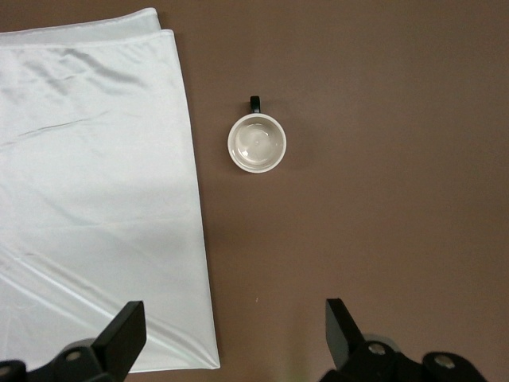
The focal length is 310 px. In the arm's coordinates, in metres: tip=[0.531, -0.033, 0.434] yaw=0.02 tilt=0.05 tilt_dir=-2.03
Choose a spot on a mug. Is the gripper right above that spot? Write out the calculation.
Mug: pixel (256, 145)
Spot straight below the gripper: (253, 187)
Offset right in the picture ≈ 0.007 m
Offset up in the picture ≈ 0.081 m
Picture right, in the arm's axes = (cos(yaw), sin(yaw)) = (cos(0.02), sin(0.02)) = (1.000, 0.020)
Picture up, in the arm's axes = (-sin(yaw), cos(yaw)) = (-0.020, 1.000)
Move = offset right * picture right + offset up * picture up = 0.007 * (1.000, 0.020) + 0.081 * (-0.020, 1.000) = (0.005, 0.081) m
Target = tip + move = (0.531, -0.033) + (0.005, 0.081) = (0.536, 0.048) m
Distance to move = sqrt(0.005^2 + 0.081^2) = 0.081 m
Lined up (within 0.02 m)? 0.081 >= 0.02, so no
